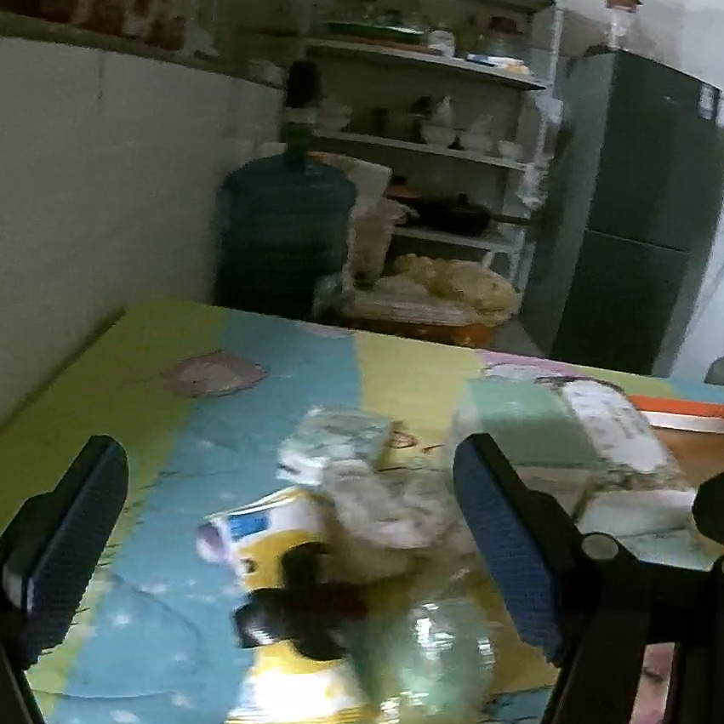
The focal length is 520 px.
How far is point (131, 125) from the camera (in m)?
0.51
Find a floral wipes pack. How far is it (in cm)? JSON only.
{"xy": [624, 431], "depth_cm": 28.4}
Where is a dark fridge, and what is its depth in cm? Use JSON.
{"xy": [630, 217], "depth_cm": 174.9}
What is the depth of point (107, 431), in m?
0.34
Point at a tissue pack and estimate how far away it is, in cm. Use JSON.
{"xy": [343, 438], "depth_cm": 31.5}
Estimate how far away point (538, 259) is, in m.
2.20
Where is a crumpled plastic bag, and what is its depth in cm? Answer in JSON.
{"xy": [384, 515], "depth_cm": 20.7}
